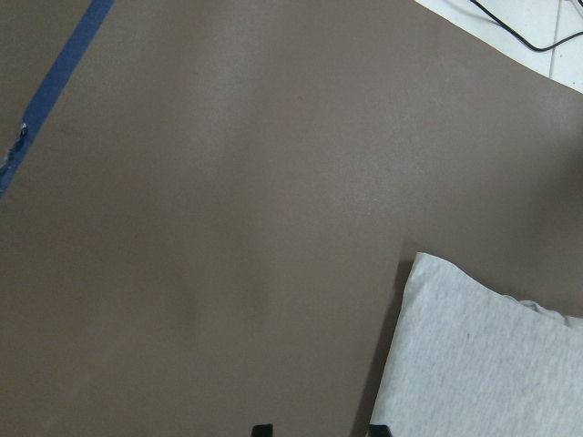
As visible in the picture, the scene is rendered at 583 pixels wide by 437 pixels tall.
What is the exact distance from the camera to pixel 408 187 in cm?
27.1

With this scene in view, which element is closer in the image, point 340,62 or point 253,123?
point 253,123

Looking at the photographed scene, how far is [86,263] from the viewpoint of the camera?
0.20m

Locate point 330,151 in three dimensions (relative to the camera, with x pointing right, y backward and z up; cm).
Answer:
(2.3, -25.8, 4.2)

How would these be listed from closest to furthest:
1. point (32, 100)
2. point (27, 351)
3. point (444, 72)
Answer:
point (27, 351) → point (32, 100) → point (444, 72)

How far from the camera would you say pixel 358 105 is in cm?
27.2

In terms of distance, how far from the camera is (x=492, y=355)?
0.26 m

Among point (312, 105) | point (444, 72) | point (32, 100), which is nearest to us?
point (32, 100)

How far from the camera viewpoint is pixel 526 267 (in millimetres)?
288

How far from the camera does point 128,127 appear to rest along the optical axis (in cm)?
22.2

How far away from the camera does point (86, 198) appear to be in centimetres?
20.8

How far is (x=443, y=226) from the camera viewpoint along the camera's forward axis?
273 millimetres

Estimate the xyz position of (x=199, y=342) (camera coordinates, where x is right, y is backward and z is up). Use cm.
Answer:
(-4.6, -21.1, -6.1)

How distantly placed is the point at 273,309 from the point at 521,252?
0.18m

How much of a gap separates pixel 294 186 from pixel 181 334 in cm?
10.1

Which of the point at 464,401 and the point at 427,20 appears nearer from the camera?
the point at 464,401

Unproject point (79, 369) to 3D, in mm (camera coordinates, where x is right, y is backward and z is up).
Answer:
(-96, -192, -67)

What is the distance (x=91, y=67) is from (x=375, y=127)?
16.8cm

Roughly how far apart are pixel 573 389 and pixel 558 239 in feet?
0.33

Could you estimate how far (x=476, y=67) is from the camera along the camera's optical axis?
12.29 inches

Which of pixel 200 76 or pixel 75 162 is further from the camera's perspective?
pixel 200 76

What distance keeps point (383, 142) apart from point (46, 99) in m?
0.19

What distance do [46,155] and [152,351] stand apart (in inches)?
4.29
